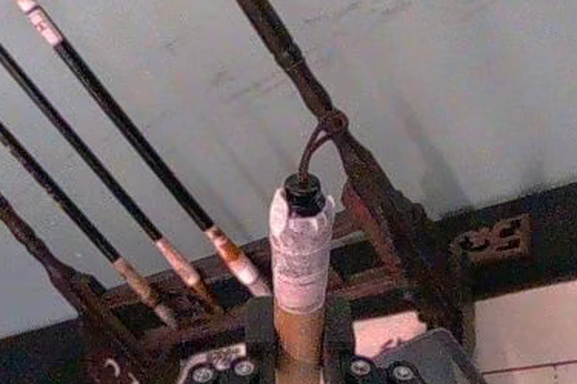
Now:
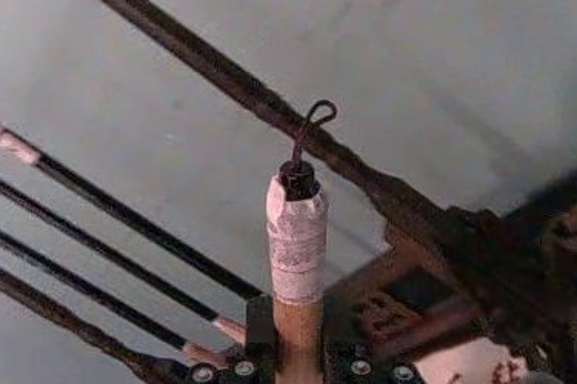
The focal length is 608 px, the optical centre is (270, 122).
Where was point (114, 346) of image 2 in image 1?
[41, 249]
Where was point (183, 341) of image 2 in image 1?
[117, 256]
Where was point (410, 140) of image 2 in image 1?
[362, 138]
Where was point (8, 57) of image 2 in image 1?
out of view
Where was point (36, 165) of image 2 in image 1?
[55, 47]
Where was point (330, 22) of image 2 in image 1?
[334, 13]
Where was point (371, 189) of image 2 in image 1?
[347, 152]
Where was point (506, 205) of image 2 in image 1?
hidden
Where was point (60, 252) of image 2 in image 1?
out of view
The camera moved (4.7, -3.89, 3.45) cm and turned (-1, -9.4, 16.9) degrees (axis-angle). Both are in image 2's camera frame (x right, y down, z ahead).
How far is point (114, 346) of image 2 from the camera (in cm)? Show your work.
Match in image 1: (41, 249)
Lens distortion: small
Without the rotation = (41, 249) rotated by (1, 9.4, -16.9) degrees = (191, 277)
Shift in x = 191 - 114 = 77 px
Pixels from centre = 191 - 270 = -79 px
Depth = (focal length * move right - pixels from centre * move ahead) / shift = (608 * 4.7 - (-79) * 3.45) / 77 = (2857.6 - (-272.55)) / 77 = 3130.15 / 77 = 40.7 cm
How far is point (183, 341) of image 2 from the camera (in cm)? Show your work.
Match in image 1: (117, 256)
Lens distortion: small
Without the rotation = (117, 256) rotated by (1, 9.4, -16.9) degrees = (261, 266)
Shift in x = 261 - 183 = 78 px
Pixels from centre = 261 - 270 = -9 px
Depth = (focal length * move right - pixels from centre * move ahead) / shift = (608 * 4.7 - (-9) * 3.45) / 78 = (2857.6 - (-31.05)) / 78 = 2888.65 / 78 = 37.0 cm
